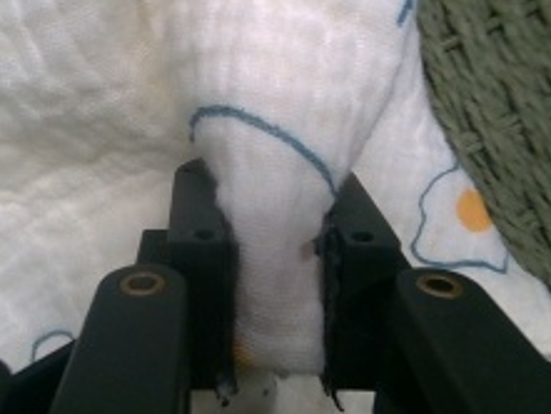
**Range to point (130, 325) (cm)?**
~6.7 cm

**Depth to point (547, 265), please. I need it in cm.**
~14.4 cm

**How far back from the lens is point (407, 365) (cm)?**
~7.8 cm

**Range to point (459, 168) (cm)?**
~13.8 cm

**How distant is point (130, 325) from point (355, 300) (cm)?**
~3.7 cm

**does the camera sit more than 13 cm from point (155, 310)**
no

